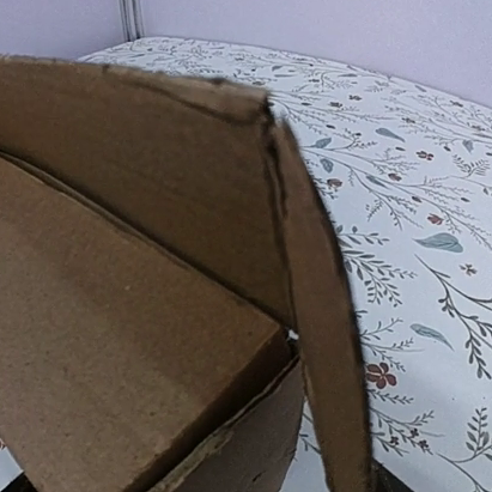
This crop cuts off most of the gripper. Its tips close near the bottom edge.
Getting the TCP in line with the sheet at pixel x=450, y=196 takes 19 cm to the right and 3 cm up.
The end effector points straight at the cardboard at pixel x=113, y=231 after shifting 2 cm to the left and 6 cm up.
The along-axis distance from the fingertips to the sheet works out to 20 cm.
